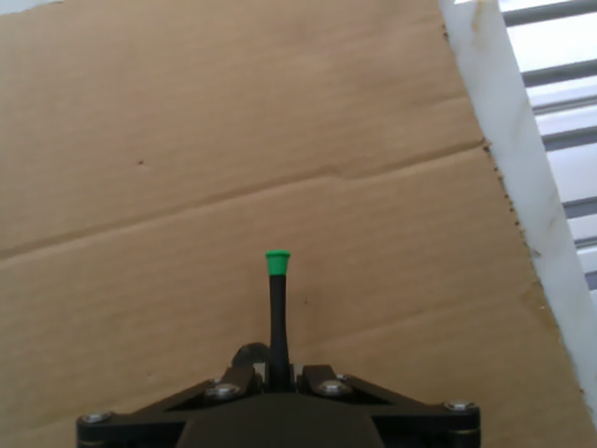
What's the camera's distance to the surface at (326,351)? Roughly is fine.

The camera is 29 cm from the surface at (326,351).

Not the pixel distance, the real one: how far is the surface at (519,283) from the surface at (326,351)? Roughly is fine.

I get 11 cm.

How far does the surface at (23,163) lie from the point of view of this shot? Roughly is fine.

Looks like 30 cm.

